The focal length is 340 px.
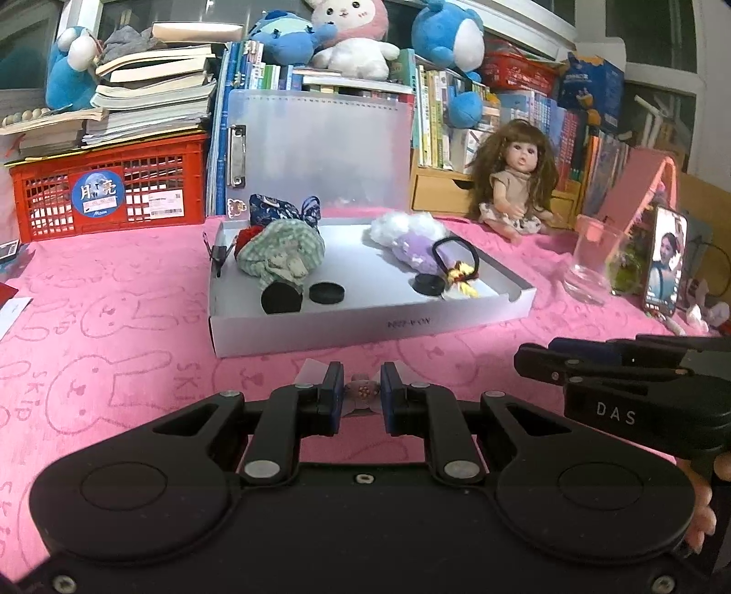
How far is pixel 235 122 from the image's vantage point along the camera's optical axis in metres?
0.457

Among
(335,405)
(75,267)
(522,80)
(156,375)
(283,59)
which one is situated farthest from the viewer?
(522,80)

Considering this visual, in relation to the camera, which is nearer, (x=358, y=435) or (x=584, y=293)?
(x=358, y=435)

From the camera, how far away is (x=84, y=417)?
5.98 inches

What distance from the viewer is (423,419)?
0.094 metres

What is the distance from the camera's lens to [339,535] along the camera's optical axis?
4.3 centimetres

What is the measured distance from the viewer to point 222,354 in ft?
0.750

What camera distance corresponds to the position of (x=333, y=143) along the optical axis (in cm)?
53.7

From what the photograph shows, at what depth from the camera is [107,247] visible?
0.381 m

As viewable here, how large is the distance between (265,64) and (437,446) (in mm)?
642

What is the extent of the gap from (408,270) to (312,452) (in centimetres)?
26.1

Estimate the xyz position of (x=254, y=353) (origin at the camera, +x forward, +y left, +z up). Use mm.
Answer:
(237, 80, -48)

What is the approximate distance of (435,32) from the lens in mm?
544

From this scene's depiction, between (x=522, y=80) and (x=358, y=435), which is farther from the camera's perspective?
(x=522, y=80)

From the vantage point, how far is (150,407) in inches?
6.94

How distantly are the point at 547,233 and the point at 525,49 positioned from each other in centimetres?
58.9

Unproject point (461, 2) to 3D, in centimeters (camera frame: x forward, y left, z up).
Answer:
(61.8, -25.0, 73.4)

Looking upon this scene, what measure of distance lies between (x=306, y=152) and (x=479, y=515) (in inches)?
22.05

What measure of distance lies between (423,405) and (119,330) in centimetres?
26.6

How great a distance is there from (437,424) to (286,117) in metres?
0.535

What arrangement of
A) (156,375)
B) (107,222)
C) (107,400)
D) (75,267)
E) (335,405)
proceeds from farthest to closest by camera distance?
(107,222) > (75,267) > (156,375) > (107,400) > (335,405)

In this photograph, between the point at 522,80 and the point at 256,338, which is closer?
the point at 256,338

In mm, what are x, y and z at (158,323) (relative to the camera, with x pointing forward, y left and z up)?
(253, 176, -31)
